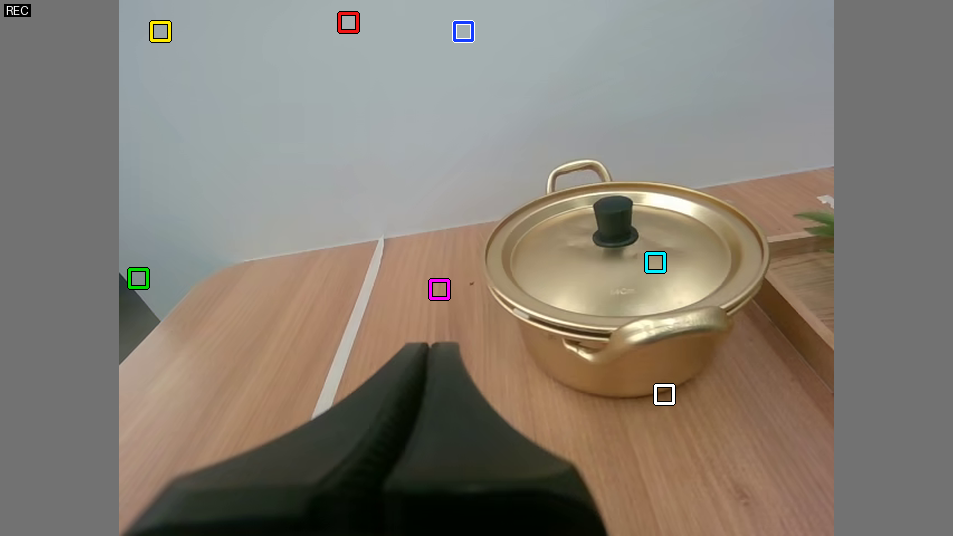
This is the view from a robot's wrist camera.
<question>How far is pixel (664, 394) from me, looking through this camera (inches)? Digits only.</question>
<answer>10</answer>
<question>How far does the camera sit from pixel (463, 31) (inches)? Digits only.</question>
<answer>15</answer>
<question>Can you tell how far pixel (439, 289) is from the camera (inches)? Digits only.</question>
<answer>16</answer>
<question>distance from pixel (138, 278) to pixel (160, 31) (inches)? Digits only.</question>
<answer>12</answer>
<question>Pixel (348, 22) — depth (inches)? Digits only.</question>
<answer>15</answer>
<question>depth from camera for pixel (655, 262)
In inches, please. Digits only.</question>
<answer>10</answer>
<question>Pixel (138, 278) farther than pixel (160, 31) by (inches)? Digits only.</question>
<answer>6</answer>
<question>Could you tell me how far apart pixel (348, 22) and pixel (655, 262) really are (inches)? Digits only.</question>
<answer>13</answer>
